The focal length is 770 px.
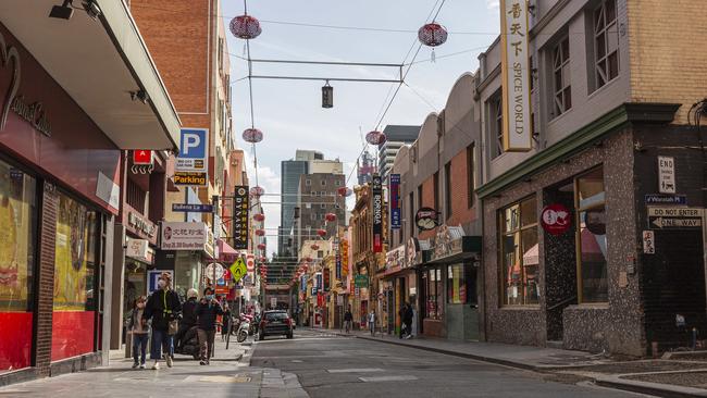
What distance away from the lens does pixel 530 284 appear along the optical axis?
75.7 ft

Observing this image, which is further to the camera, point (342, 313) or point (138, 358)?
point (342, 313)

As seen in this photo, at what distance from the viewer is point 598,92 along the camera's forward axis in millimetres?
18016

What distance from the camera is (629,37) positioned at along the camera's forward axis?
53.9 feet

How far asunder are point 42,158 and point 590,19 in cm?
1334

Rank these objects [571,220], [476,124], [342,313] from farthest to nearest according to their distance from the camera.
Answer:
[342,313] > [476,124] > [571,220]

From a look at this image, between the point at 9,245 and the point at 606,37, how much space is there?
13.7 m

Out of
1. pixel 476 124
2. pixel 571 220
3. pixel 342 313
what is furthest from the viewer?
pixel 342 313

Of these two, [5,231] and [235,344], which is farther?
[235,344]

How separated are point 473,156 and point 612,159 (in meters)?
12.3

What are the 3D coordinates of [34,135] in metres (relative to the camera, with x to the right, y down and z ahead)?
(-4.86, -0.97, 11.71)

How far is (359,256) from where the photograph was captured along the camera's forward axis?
203ft

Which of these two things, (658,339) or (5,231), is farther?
(658,339)

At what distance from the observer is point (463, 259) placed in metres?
29.3

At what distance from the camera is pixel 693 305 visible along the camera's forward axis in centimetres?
1584

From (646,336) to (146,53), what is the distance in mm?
11101

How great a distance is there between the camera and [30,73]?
11625 mm

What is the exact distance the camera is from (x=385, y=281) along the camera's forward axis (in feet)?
161

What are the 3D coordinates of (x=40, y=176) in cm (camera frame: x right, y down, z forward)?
(-504, -36, 1238)

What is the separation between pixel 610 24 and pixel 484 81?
9.50 m

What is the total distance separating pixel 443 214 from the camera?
111ft

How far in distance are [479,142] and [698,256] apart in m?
12.7

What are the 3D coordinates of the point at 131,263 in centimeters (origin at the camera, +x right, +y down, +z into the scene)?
(-719, 209, 2486)
